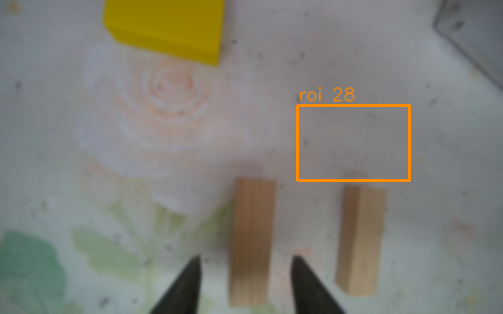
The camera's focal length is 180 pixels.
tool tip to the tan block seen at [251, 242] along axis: 16 millimetres.
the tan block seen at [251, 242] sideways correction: Right: 4 millimetres.
